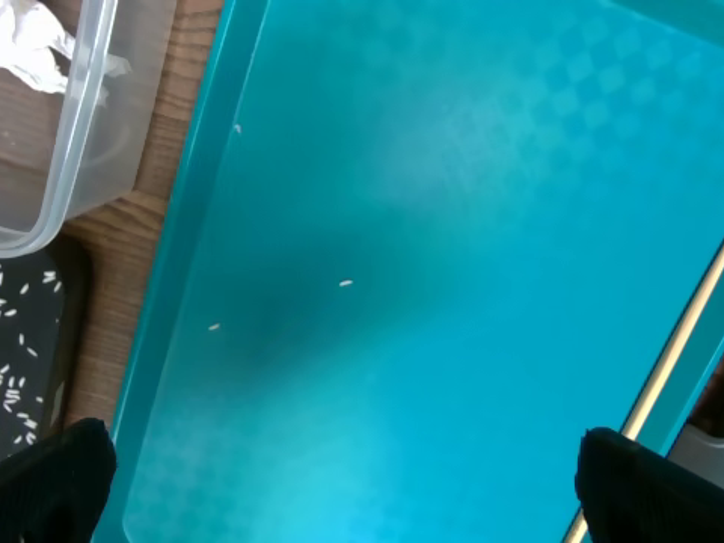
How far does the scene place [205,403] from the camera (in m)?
0.274

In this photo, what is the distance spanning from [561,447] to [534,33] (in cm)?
23.0

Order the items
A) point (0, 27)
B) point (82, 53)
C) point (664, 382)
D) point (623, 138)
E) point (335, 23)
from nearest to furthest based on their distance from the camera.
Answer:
1. point (82, 53)
2. point (0, 27)
3. point (335, 23)
4. point (623, 138)
5. point (664, 382)

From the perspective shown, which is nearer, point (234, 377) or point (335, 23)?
point (335, 23)

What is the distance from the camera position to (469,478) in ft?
0.973

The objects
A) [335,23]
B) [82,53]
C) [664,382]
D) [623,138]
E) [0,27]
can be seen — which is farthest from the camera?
[664,382]

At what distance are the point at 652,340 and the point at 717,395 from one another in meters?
0.061

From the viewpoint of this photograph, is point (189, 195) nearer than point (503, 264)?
Yes

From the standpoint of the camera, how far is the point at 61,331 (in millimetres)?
258

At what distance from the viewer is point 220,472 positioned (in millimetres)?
285

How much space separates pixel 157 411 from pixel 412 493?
0.520 feet

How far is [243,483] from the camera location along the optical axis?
0.288m

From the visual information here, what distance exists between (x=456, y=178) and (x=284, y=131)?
0.090 m

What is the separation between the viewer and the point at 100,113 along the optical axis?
0.546 feet

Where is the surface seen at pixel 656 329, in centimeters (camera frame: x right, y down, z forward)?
(16.7, 3.3, 28.1)

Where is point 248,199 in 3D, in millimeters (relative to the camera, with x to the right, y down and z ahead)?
(-58, -37, 249)

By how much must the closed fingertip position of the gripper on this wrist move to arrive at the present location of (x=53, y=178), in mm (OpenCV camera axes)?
(-94, -63, 56)

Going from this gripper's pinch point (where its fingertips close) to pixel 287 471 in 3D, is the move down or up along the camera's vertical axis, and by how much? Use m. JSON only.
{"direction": "down", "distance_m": 0.084}

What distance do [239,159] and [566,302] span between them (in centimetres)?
19.2

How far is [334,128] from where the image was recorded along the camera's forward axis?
0.802 ft

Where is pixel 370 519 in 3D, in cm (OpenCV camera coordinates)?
(0.5, 15.2, 29.9)

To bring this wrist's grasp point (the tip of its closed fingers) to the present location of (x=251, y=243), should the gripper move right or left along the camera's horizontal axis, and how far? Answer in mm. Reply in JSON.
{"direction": "left", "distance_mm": 54}

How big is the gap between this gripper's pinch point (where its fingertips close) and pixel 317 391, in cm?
18.6

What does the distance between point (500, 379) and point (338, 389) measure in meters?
0.092

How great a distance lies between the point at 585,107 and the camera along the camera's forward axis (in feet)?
0.821

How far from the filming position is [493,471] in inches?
11.66
